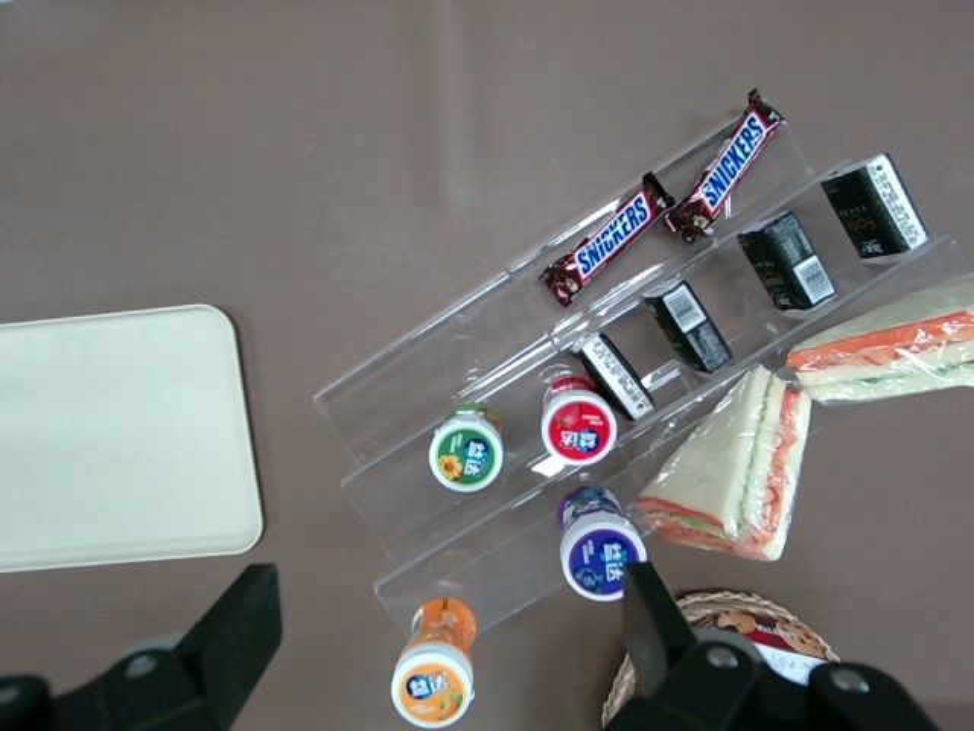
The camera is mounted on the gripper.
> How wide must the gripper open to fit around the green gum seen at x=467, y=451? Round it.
6 cm
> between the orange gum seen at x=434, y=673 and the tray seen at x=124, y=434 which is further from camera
the tray
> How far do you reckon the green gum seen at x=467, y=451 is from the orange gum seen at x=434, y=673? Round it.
15 cm
